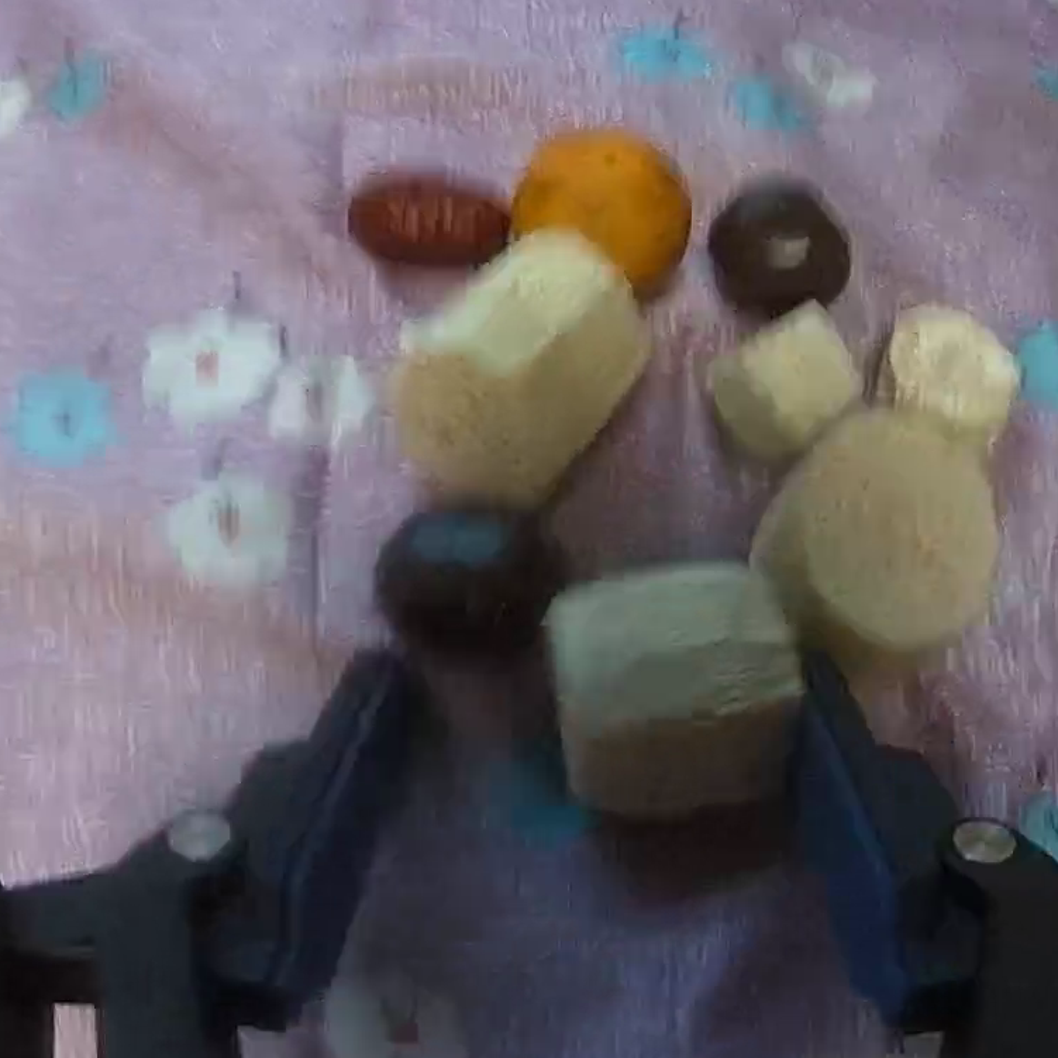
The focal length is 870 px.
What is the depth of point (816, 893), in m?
0.115
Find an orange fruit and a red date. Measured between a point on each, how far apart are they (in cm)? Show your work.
Orange fruit: at (605, 185), depth ~ 13.9 cm
Red date: at (402, 216), depth ~ 14.8 cm
Gap in the image plane ~ 3.6 cm
Depth gap = 14.8 - 13.9 = 0.9 cm
Total distance = sqrt(gap in the image plane**2 + depth gap**2) = sqrt(3.6**2 + 0.9**2) = 3.7 cm
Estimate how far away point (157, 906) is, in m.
0.064
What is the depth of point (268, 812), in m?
0.081
